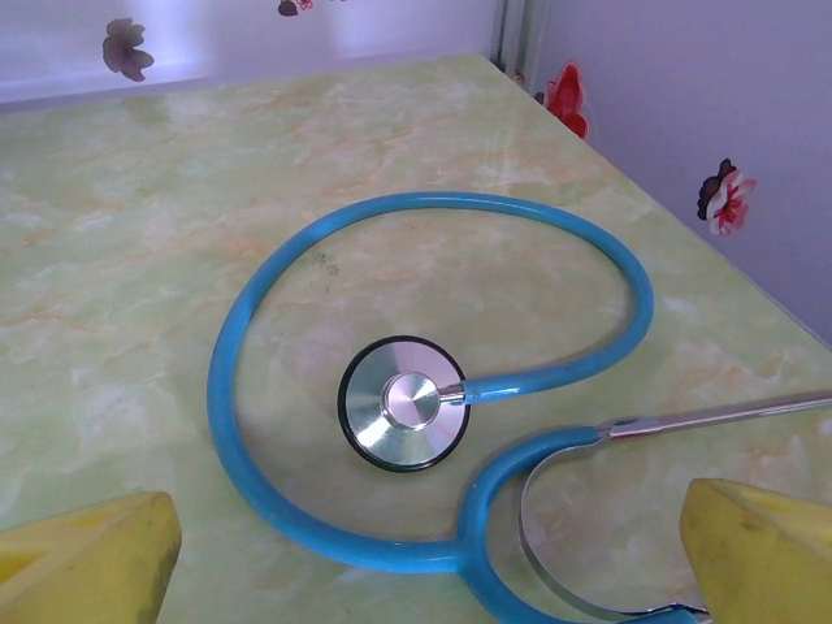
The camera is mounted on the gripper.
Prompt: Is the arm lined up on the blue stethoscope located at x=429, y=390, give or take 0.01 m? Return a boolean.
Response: false

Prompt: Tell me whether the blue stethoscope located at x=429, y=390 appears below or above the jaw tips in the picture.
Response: above

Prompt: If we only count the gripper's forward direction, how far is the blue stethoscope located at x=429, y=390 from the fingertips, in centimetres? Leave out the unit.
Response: 7.2

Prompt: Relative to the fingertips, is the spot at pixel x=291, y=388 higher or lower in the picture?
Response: higher

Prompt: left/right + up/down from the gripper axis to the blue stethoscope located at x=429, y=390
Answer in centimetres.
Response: right by 0.1; down by 2.1

